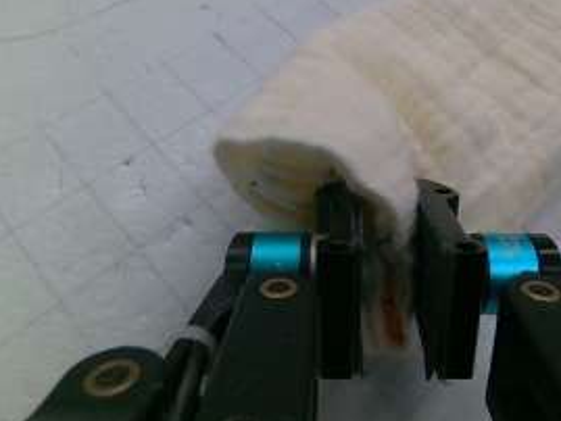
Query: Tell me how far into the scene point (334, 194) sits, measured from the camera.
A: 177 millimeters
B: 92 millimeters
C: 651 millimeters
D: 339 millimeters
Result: B
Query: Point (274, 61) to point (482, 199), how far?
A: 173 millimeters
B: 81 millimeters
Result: B
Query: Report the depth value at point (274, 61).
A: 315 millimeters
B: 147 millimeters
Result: B
